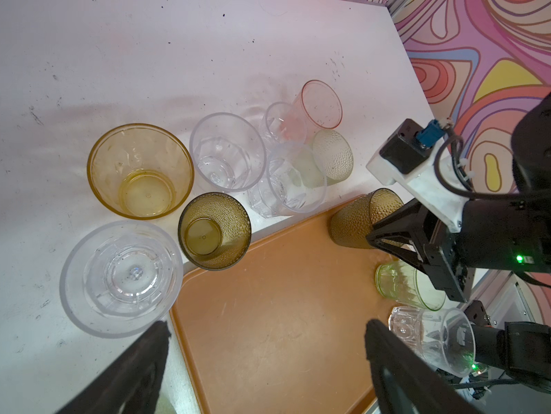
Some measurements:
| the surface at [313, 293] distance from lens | 35 centimetres |
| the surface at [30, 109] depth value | 24 centimetres |
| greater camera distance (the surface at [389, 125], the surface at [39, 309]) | the surface at [389, 125] |
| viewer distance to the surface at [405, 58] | 63 centimetres |
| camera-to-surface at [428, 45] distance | 65 centimetres |
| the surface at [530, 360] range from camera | 35 centimetres |
